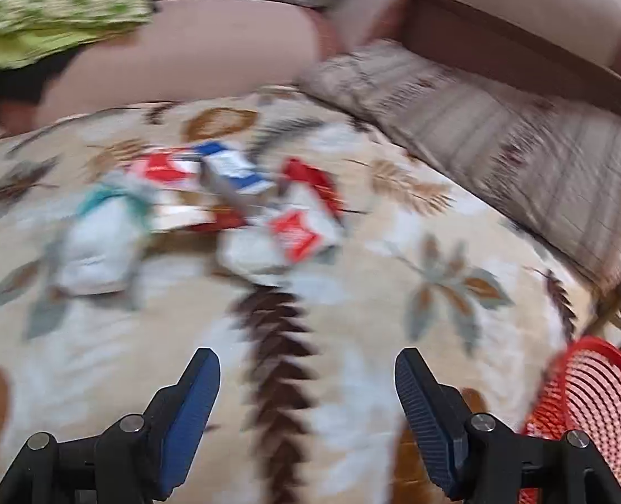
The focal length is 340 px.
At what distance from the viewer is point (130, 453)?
5.3 centimetres

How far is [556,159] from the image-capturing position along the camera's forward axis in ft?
1.490

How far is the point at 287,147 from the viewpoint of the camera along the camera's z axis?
477mm

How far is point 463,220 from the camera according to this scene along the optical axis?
0.433 m

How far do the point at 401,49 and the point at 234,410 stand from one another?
871mm

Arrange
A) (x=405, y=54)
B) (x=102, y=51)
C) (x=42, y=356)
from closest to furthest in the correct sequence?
1. (x=42, y=356)
2. (x=102, y=51)
3. (x=405, y=54)

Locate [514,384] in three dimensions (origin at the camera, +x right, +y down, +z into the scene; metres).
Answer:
(0.191, 0.121, 0.263)

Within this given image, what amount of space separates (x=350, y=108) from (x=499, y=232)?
0.366 m

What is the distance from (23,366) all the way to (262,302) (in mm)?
196

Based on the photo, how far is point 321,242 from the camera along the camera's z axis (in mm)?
322

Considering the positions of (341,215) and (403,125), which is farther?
(403,125)

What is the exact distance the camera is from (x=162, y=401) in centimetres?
7.3

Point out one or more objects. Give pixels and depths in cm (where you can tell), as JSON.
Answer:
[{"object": "basket", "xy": [601, 419]}, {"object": "leaf-patterned blanket", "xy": [87, 369], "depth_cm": 18.6}, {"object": "trash", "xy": [227, 207]}, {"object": "pinkish back cushion", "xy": [199, 51], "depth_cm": 55.3}]

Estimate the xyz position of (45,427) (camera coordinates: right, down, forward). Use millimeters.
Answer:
(-165, 106, 144)

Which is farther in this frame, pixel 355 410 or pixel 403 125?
pixel 403 125

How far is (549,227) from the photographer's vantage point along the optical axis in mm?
431

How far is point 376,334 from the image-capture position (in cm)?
26.8

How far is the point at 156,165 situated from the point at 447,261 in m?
0.337
